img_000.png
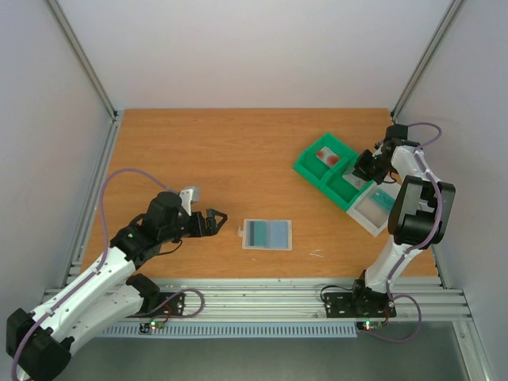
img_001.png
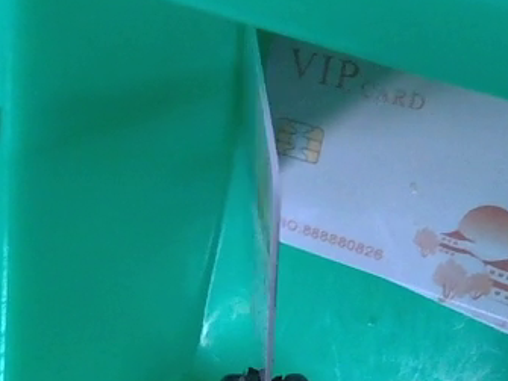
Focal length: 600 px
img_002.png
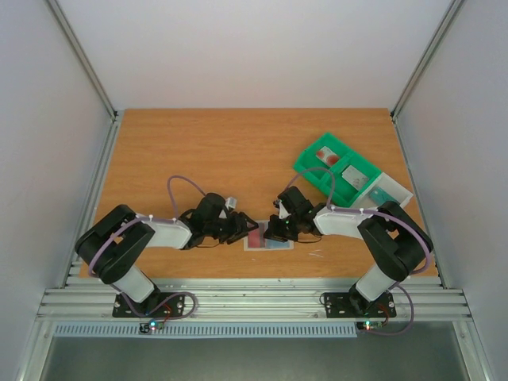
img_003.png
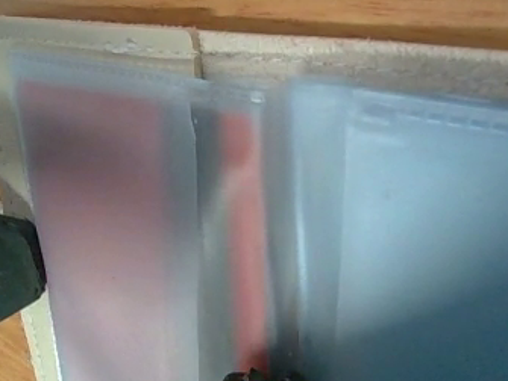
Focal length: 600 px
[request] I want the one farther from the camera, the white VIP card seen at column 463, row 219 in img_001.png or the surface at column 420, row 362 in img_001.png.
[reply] surface at column 420, row 362 in img_001.png
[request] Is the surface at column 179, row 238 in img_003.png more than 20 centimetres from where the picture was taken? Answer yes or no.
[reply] no
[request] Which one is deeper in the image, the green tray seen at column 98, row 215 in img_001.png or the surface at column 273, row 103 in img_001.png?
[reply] surface at column 273, row 103 in img_001.png
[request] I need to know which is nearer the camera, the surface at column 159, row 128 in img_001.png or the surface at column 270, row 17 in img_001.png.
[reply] surface at column 270, row 17 in img_001.png
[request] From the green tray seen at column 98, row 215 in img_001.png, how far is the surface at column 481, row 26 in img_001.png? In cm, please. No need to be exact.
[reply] 8
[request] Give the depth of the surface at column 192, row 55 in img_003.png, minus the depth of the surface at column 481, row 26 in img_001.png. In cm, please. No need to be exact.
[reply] 3
